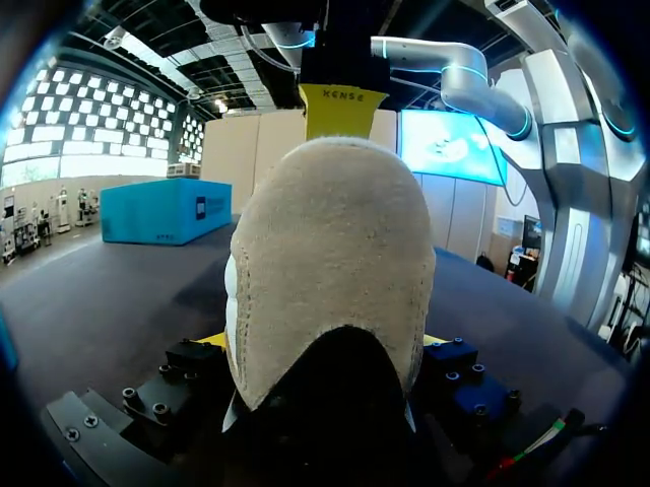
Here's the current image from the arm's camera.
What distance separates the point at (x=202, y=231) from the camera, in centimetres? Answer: 48.0cm
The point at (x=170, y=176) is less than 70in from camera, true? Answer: no
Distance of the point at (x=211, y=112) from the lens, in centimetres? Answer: 489.7cm
